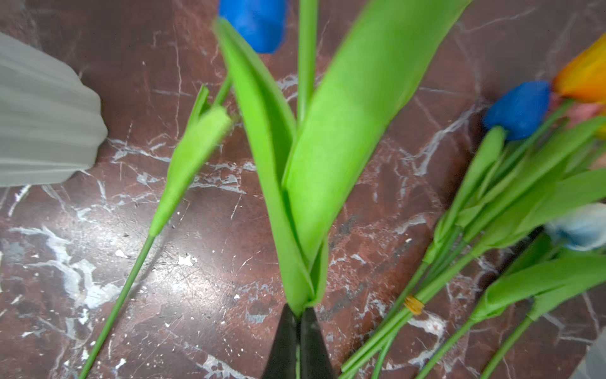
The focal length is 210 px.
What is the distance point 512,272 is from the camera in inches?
7.84

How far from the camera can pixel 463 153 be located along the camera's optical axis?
19.3 centimetres

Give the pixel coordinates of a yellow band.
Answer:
(413, 305)

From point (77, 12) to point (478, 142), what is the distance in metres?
0.334

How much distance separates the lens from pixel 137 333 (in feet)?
0.592

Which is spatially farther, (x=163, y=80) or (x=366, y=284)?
(x=366, y=284)

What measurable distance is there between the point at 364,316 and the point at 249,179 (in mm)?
160

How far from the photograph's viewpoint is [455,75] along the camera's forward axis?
184 millimetres

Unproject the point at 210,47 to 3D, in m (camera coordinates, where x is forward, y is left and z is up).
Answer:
(0.163, 0.065, 0.103)

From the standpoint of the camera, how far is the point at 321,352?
66mm

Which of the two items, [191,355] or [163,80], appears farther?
[191,355]

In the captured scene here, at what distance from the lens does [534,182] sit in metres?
0.164

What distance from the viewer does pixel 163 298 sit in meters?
0.179

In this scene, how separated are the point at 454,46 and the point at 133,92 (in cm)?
26.3

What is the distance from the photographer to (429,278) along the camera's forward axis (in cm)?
18.4

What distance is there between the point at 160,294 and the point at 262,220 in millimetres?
103

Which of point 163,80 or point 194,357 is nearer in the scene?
point 163,80

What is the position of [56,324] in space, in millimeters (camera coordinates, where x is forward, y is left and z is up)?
(173, 195, -102)
